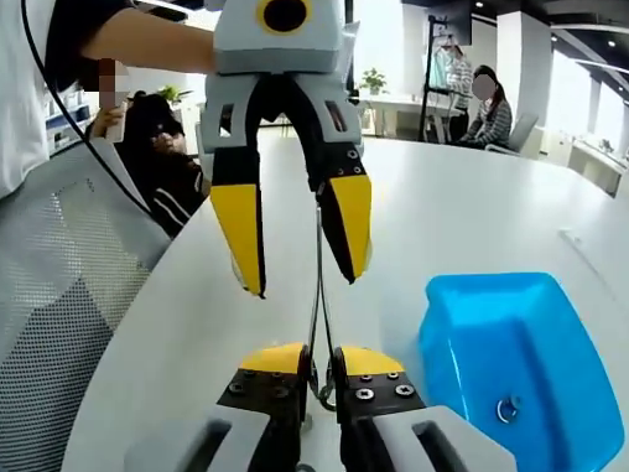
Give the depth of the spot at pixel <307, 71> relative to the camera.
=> 14.1 centimeters.
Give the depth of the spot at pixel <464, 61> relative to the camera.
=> 145.3 centimeters.
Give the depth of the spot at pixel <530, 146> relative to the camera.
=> 246.6 centimeters.
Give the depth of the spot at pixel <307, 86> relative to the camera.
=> 14.1 centimeters.
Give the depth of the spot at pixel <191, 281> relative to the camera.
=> 23.3 centimeters.
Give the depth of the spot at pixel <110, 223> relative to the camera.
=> 22.0 centimeters.
